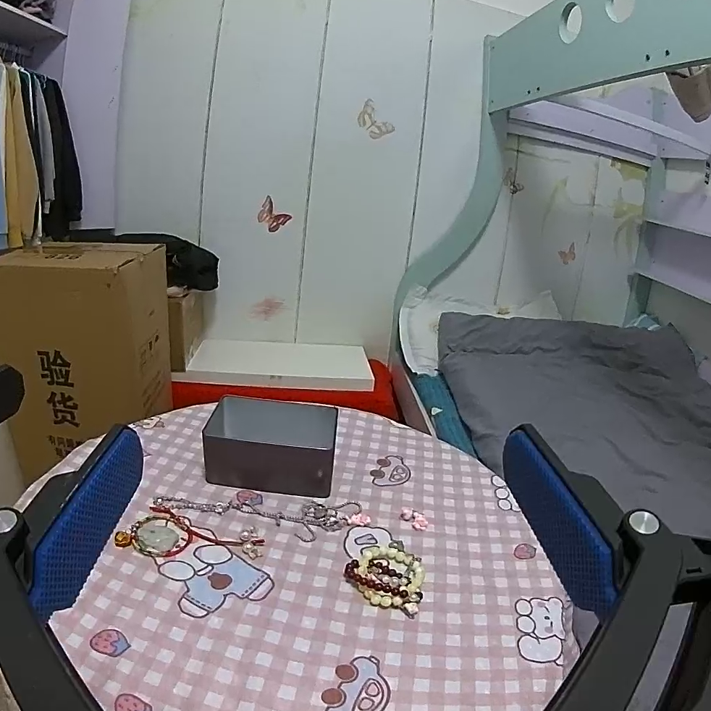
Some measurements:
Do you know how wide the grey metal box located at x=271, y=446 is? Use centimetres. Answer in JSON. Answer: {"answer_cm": 14.1}
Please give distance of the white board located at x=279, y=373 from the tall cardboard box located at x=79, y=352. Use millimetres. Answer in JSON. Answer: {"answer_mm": 685}
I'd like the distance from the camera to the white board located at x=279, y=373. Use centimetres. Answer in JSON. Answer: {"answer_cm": 148.2}
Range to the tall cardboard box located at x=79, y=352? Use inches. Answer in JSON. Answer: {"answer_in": 38.8}
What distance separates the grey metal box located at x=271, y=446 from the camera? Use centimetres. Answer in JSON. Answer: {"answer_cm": 44.7}
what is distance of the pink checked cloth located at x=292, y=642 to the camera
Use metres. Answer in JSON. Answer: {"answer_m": 0.276}
